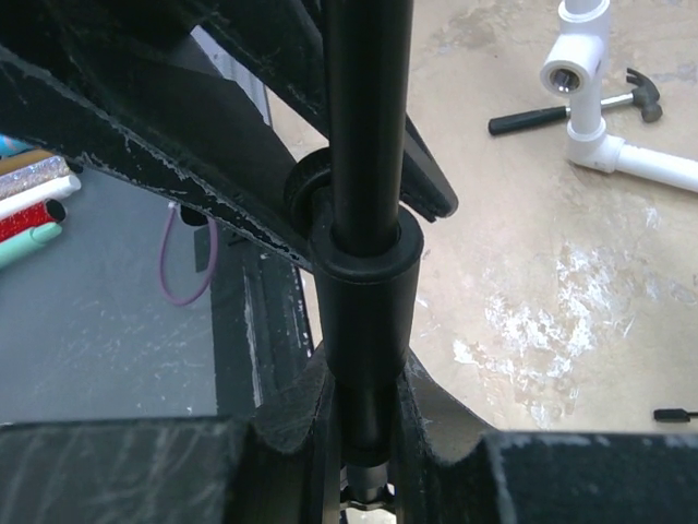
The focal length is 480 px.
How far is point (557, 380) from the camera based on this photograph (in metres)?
0.384

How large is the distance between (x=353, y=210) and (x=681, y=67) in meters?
0.563

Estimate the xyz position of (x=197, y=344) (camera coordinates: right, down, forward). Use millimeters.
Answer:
(-169, 93, 541)

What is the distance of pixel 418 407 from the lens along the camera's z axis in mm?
89

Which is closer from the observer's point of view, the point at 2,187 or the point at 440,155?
the point at 440,155

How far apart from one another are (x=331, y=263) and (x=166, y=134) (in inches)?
1.46

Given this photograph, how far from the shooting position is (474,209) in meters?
0.489

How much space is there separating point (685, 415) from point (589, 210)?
0.197m

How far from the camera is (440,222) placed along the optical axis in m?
0.499

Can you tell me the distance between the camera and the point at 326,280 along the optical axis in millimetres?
77

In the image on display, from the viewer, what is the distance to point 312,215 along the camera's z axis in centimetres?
9.6

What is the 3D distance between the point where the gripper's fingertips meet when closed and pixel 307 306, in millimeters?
372

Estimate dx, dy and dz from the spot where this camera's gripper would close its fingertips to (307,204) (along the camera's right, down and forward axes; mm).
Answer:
(-15, -40, -52)

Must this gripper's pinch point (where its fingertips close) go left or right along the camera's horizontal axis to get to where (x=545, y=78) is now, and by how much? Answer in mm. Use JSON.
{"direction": "right", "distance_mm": 143}

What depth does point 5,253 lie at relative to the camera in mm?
733

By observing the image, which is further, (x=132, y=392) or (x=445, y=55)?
(x=445, y=55)

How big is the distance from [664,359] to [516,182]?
8.53 inches

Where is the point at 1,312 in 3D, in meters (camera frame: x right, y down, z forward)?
(-0.501, 0.074, 0.706)

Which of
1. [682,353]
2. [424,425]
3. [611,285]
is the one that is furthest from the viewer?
[611,285]

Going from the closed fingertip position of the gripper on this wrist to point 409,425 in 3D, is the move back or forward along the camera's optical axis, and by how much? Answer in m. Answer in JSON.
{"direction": "back", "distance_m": 0.066}

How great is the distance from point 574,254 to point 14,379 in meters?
0.692

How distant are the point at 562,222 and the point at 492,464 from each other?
0.458 meters

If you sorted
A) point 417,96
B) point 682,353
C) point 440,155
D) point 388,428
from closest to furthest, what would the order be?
point 388,428
point 682,353
point 440,155
point 417,96

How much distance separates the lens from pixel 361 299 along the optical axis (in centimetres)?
7.8

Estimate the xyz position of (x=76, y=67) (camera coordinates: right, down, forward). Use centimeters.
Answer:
(-4.2, -3.0, 7.5)

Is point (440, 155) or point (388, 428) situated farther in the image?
point (440, 155)

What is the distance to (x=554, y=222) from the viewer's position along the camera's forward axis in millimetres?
448
